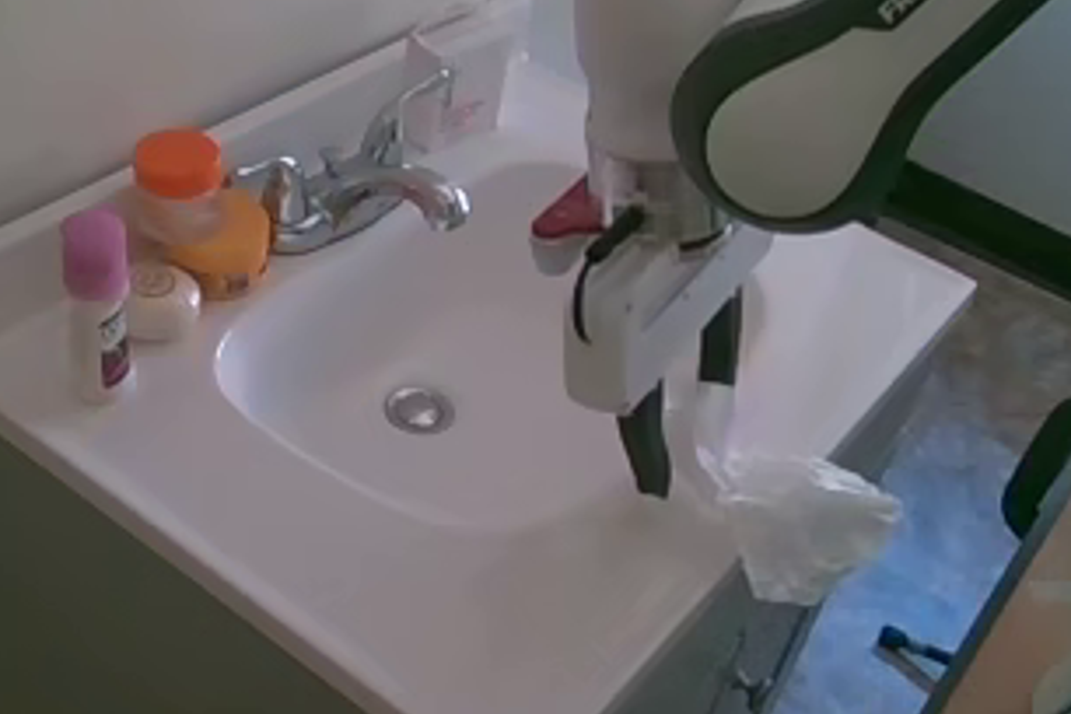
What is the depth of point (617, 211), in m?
0.73
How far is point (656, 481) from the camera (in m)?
0.83
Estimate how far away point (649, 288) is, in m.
0.72
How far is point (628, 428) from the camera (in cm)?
80.2
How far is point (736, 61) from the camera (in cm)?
57.6
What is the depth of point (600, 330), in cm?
71.3
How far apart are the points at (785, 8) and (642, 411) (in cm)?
26.3
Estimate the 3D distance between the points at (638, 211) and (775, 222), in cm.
12.9
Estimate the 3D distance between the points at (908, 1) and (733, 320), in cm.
32.9
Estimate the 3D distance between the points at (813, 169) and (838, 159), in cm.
1.1
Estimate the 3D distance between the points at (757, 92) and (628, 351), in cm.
18.5
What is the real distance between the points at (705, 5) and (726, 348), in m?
0.26
